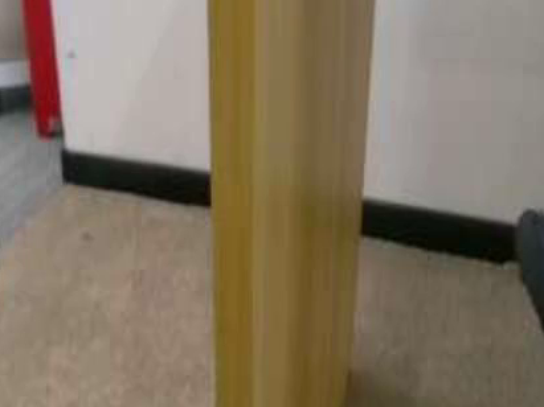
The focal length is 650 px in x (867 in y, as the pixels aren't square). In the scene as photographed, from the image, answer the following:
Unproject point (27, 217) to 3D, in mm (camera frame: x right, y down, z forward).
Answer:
(-436, 19, 1099)

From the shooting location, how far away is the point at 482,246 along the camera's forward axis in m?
0.992

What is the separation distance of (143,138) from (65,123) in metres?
0.161

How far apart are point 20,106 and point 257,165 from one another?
134.2 centimetres

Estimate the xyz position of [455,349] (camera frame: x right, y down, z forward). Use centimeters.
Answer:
(23.5, 14.3, 84.3)

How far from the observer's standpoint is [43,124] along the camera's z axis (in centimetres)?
135.4

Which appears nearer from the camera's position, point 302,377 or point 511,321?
point 302,377

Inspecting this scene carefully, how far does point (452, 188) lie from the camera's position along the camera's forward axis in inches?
38.93

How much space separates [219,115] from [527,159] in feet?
2.427

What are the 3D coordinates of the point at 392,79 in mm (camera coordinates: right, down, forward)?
(174, -134, 965)

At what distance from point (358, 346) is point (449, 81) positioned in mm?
321

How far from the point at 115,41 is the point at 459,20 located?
1.795 feet

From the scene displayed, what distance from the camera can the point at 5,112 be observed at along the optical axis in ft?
4.820

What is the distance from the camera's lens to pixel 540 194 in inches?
37.27

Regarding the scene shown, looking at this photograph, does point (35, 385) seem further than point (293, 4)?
Yes

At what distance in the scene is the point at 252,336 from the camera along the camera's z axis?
1.159 feet

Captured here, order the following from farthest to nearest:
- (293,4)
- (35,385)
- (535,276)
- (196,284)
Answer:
(196,284) → (35,385) → (293,4) → (535,276)

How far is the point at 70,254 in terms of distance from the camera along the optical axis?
1.006 meters

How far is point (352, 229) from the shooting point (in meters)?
0.676

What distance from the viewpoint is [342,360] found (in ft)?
2.312

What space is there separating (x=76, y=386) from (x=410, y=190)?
21.48 inches

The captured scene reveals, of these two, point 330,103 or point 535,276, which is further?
point 330,103

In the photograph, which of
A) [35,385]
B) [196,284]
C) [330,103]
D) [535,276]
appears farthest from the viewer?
[196,284]
